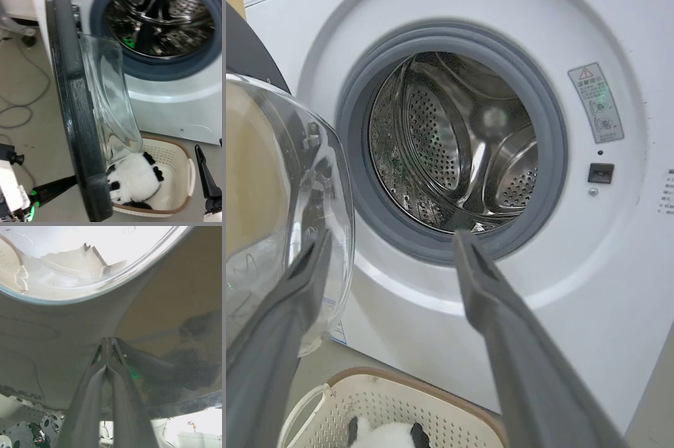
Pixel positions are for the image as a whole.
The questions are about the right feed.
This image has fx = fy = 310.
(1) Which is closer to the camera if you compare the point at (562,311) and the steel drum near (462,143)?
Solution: the point at (562,311)
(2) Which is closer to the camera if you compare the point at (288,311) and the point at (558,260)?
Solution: the point at (288,311)
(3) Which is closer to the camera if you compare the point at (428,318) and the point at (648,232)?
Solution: the point at (648,232)
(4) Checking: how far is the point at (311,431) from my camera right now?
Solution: ~437mm
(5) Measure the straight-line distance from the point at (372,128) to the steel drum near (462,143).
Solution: ~329mm
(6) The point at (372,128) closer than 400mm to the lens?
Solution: no
